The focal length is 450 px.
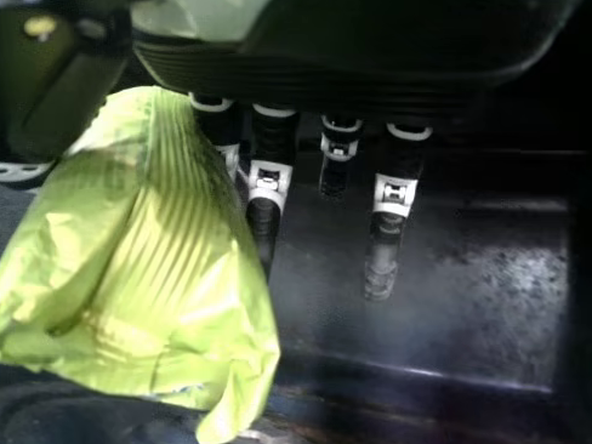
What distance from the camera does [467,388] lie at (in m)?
0.262

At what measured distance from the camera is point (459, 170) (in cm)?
30.2

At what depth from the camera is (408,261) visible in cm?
30.7

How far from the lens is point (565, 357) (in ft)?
0.773

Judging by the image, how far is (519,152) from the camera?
283 mm

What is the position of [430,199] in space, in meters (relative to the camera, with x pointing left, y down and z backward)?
(-0.096, -0.016, -0.309)

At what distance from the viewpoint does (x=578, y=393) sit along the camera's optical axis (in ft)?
0.725

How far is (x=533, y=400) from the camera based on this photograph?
0.236 metres

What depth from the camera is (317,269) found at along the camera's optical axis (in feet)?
1.106

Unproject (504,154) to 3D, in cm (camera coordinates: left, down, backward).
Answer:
(-14.6, -4.6, -28.9)
